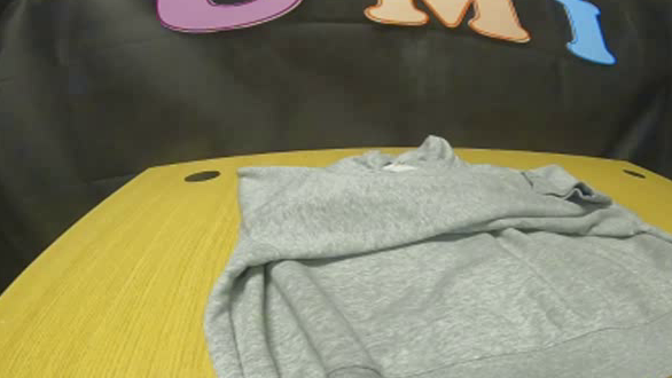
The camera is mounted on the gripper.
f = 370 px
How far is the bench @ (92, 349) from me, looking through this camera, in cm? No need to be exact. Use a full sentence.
In this image, the depth of the bench @ (92, 349) is roughly 17 centimeters.

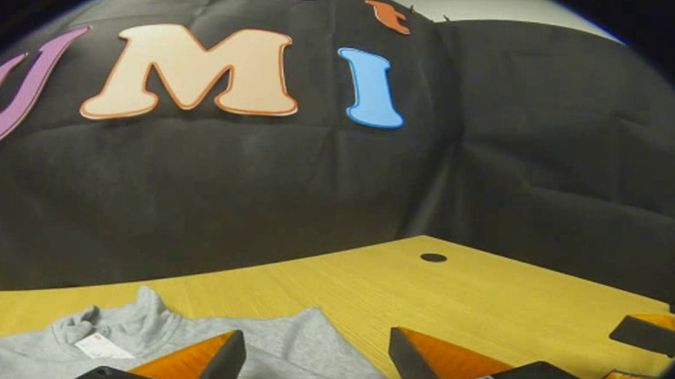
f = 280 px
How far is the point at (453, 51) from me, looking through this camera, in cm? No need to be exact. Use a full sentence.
In this image, the depth of the point at (453, 51) is roughly 78 centimeters.

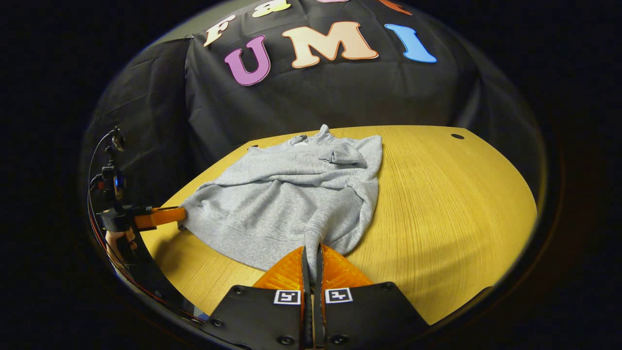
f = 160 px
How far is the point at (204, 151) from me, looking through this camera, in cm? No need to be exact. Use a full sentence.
In this image, the depth of the point at (204, 151) is roughly 88 centimeters.

